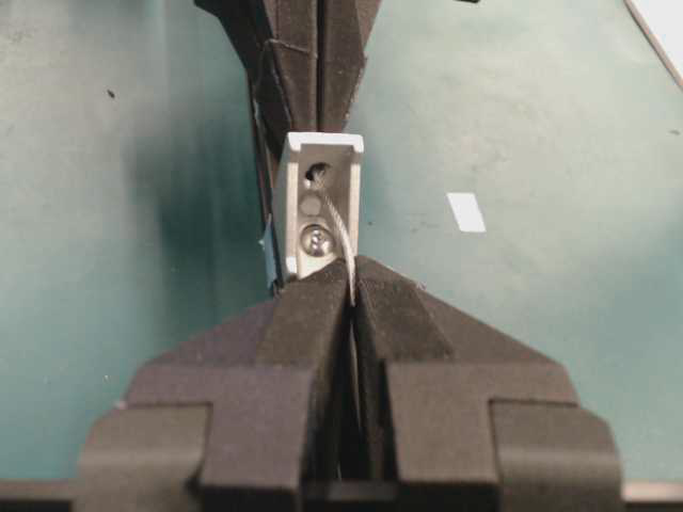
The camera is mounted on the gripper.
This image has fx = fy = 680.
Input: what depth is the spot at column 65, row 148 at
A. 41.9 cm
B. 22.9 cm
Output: B
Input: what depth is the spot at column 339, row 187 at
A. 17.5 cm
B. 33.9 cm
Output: A
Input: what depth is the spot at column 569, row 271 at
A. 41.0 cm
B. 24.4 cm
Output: B
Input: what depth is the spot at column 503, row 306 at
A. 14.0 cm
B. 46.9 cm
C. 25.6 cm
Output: A
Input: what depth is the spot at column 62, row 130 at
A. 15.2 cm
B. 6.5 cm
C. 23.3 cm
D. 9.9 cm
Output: C
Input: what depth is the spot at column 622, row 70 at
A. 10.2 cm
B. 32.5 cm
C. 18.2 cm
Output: B
